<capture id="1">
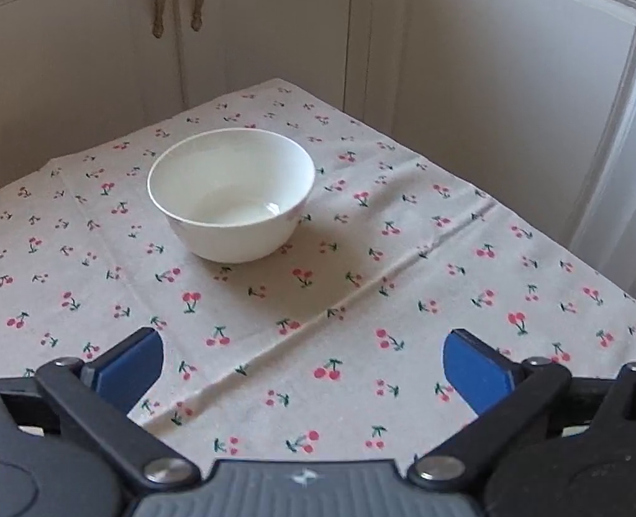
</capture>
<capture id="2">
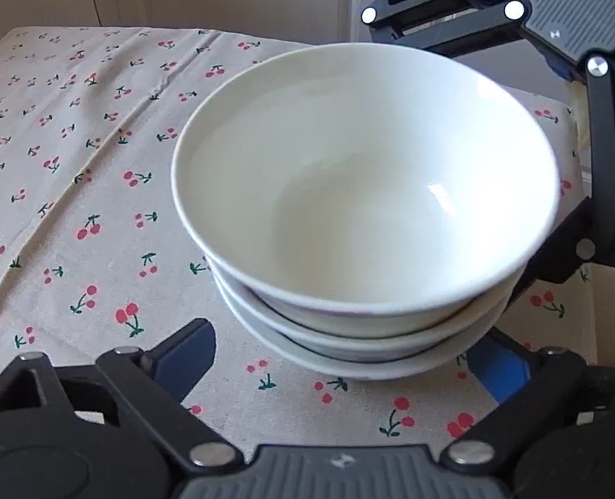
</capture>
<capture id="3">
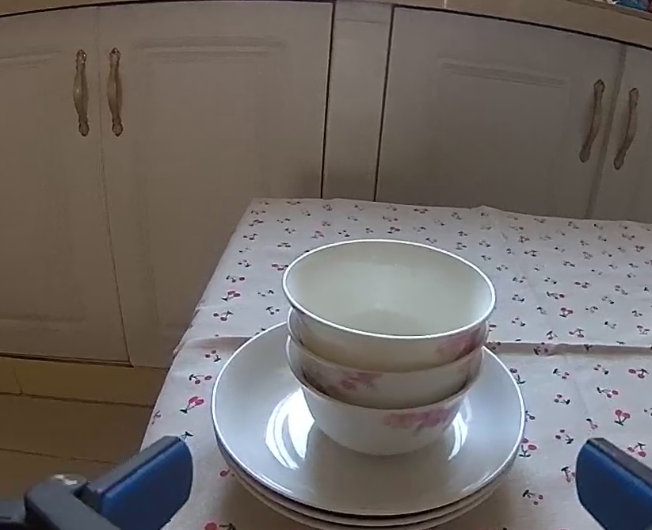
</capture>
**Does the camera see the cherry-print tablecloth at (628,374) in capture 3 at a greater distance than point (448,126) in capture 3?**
no

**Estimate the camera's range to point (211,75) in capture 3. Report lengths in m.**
0.860 metres

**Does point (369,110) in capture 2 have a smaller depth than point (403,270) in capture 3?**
yes

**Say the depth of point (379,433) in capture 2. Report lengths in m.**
0.159 metres

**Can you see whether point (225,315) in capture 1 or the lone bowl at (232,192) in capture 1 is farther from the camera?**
the lone bowl at (232,192) in capture 1

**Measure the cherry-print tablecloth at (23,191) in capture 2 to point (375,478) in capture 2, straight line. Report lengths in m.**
0.277 metres

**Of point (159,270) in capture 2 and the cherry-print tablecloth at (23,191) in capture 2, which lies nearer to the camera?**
point (159,270) in capture 2

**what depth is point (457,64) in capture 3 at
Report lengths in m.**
0.845 metres

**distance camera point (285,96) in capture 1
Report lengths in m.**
0.480 metres

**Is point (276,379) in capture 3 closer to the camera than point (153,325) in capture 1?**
no

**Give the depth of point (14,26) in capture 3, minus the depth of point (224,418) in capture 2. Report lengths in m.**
0.645 metres

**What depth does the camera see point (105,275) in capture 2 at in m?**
0.204 metres

